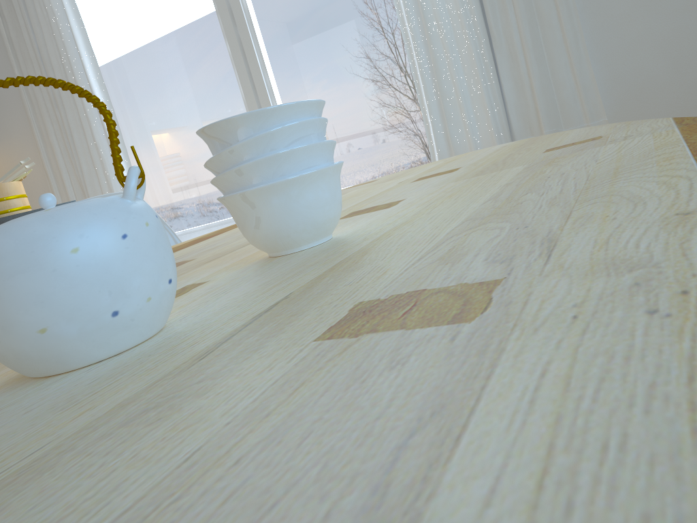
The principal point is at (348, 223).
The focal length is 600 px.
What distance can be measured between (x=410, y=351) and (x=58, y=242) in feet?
0.82

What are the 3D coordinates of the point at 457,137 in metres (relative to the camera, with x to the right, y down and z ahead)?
(0.49, -0.39, 2.73)

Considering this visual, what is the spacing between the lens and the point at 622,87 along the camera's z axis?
2.50 meters

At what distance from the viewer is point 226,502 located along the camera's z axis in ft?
0.59

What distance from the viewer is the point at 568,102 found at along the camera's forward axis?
252 cm

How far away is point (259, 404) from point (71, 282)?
0.20 meters

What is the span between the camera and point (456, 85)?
8.77 feet

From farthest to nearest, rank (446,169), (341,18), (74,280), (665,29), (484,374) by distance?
(341,18), (665,29), (446,169), (74,280), (484,374)

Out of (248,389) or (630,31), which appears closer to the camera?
(248,389)

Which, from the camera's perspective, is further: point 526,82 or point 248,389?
point 526,82

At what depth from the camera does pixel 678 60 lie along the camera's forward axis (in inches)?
94.2

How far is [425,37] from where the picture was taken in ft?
9.05

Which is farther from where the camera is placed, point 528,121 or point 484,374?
point 528,121

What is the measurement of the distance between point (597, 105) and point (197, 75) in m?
2.21

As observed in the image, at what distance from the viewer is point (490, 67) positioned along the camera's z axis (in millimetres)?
2592

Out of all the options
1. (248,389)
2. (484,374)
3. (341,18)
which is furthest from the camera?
(341,18)

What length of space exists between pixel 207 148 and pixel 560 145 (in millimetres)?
2870

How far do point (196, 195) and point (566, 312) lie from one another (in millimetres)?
3633

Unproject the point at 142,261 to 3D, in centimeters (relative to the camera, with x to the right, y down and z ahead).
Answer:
(-14, 3, 42)

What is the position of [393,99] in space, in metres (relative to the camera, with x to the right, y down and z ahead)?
(0.23, -0.62, 3.04)

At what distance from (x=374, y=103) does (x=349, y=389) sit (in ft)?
9.62

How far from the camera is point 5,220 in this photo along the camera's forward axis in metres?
2.29

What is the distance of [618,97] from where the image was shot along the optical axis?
2.52 meters
